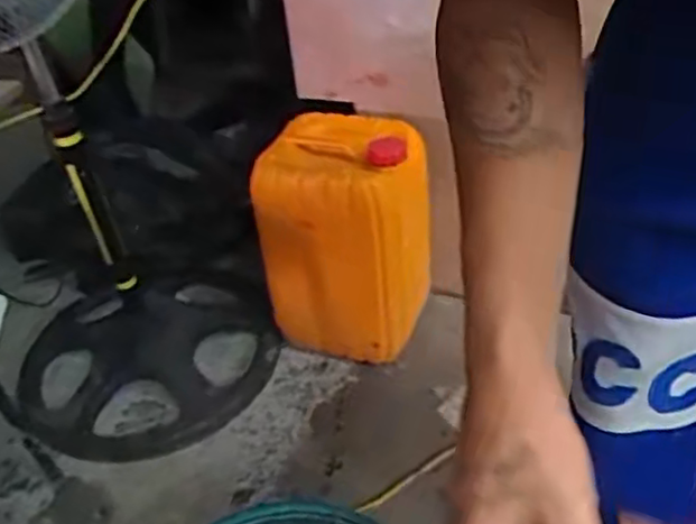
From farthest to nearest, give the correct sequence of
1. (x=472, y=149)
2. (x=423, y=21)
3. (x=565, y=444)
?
(x=423, y=21) → (x=472, y=149) → (x=565, y=444)

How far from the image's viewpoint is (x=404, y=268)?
49.59 inches

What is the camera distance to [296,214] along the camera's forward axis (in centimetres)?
117.1

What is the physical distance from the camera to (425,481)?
1181mm

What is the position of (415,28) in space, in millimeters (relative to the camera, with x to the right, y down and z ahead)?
(107, -372, 1195)

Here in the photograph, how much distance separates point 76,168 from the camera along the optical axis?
117.9cm

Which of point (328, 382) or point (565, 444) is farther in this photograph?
point (328, 382)

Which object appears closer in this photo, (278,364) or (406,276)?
(406,276)

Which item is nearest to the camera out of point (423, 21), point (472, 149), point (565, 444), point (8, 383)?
point (565, 444)

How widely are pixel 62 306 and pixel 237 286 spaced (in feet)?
1.16

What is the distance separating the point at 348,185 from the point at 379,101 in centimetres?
20.2

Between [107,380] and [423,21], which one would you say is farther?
[107,380]

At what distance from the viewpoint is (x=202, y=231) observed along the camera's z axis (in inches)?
64.18

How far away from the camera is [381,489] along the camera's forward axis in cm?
120.0

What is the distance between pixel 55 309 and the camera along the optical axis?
1495 millimetres

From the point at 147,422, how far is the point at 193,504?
0.660ft

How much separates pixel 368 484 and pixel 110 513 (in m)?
0.40

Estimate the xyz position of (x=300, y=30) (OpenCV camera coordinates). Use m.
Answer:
(-0.078, -0.381, 1.239)

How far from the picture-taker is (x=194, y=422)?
4.308 feet

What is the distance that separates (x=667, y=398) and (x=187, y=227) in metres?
1.18

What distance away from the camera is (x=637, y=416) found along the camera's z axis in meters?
0.63

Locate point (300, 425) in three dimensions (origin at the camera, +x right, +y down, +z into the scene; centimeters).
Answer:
(-8.1, 28.3, 130.0)

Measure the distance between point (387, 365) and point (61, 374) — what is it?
1.988 ft
